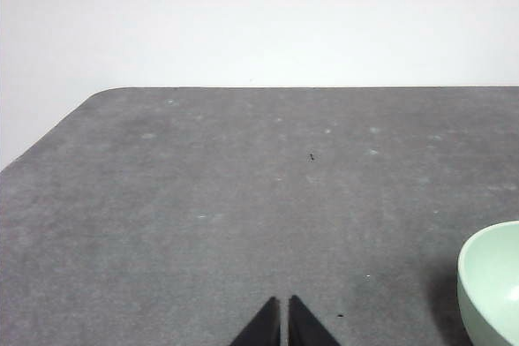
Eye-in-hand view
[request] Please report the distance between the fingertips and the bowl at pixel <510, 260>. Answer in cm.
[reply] 21.5cm.
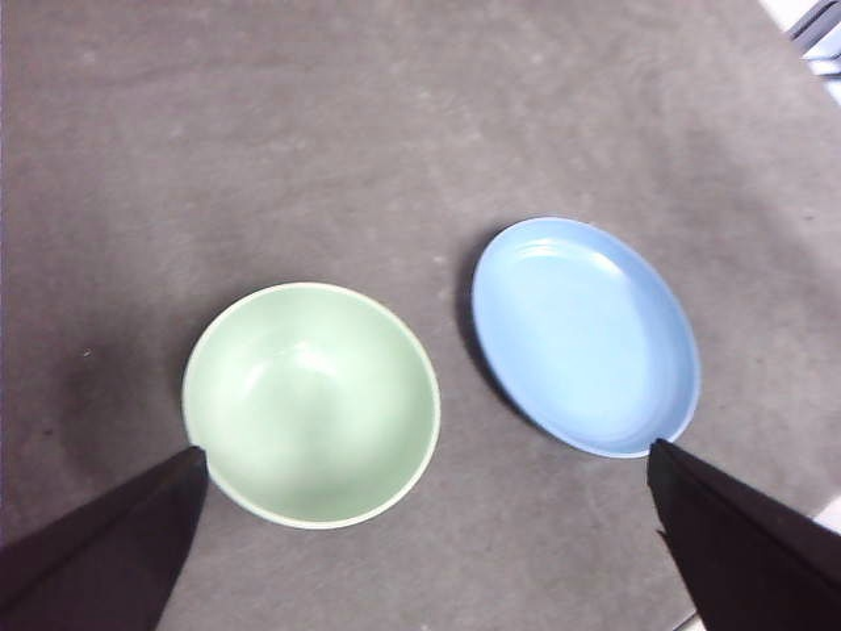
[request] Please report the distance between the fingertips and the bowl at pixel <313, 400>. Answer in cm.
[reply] 26.4cm.
